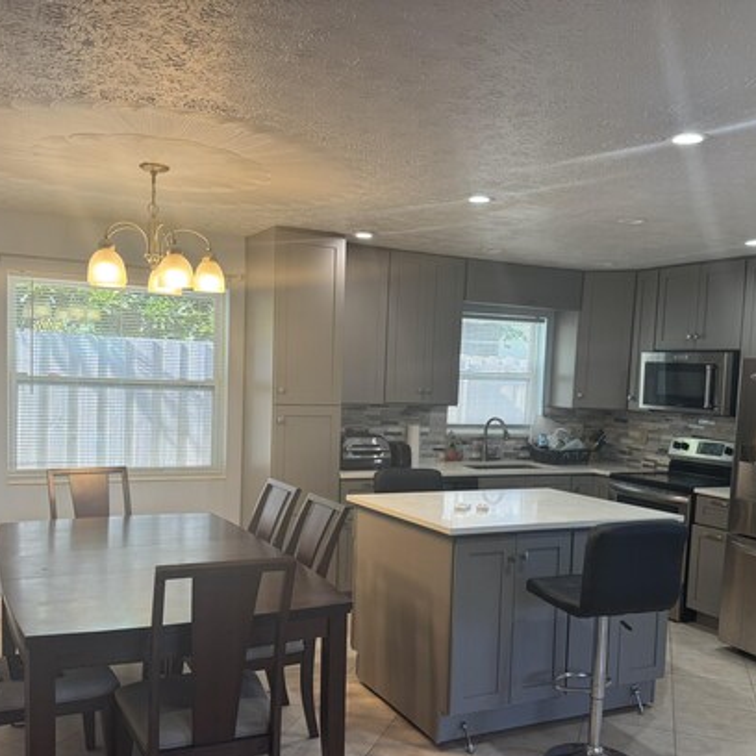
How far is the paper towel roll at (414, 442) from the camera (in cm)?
563.3
